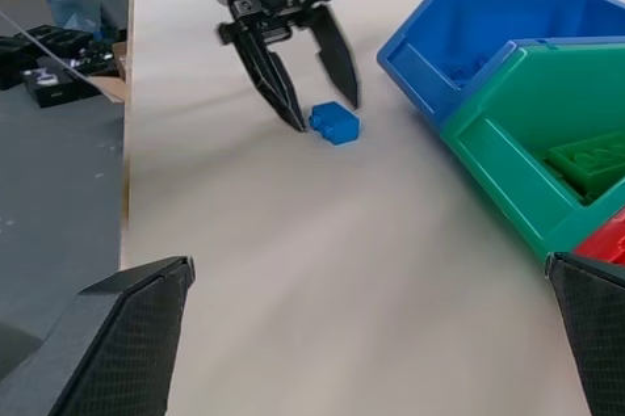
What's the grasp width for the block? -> 2.6 cm.
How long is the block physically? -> 3.7 cm.
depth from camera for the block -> 33.9 cm.
